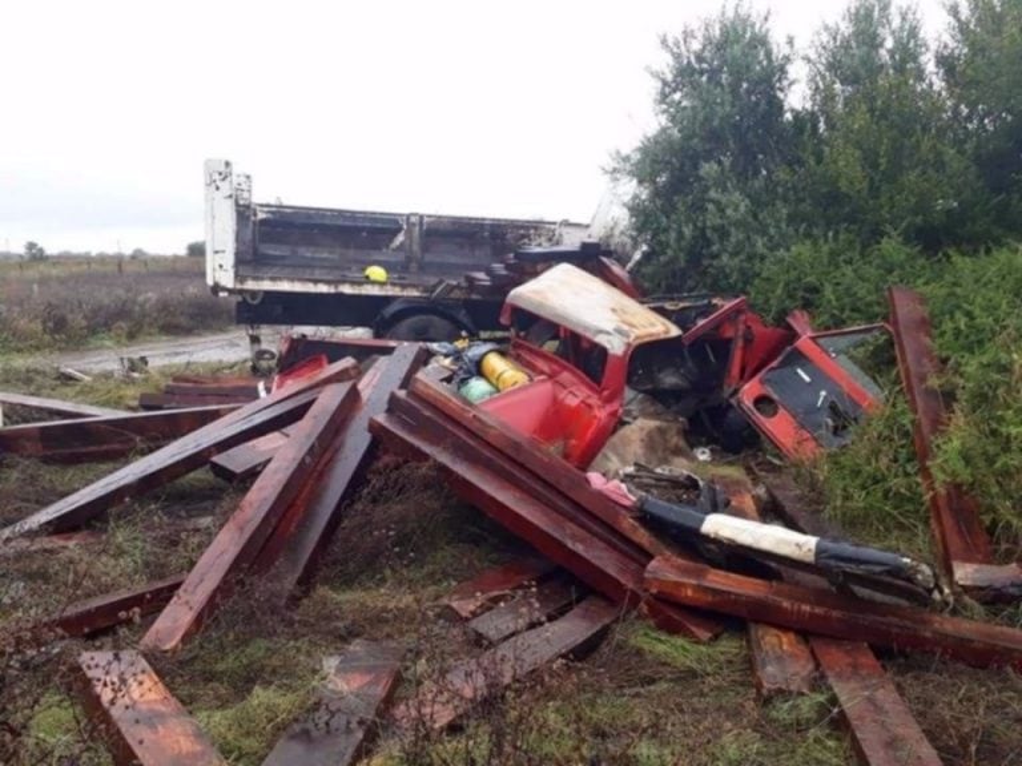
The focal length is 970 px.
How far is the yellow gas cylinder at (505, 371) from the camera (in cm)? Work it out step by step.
Edge pixels: (486, 353), (522, 386)
Physical span ≈ 30.7 cm
Apparent span = √((522 − 486)² + (386 − 353)²) = 49 px
Distance from the camera = focal length × physical span ÷ apparent span = 970 × 30.7 ÷ 49 = 607.7 cm
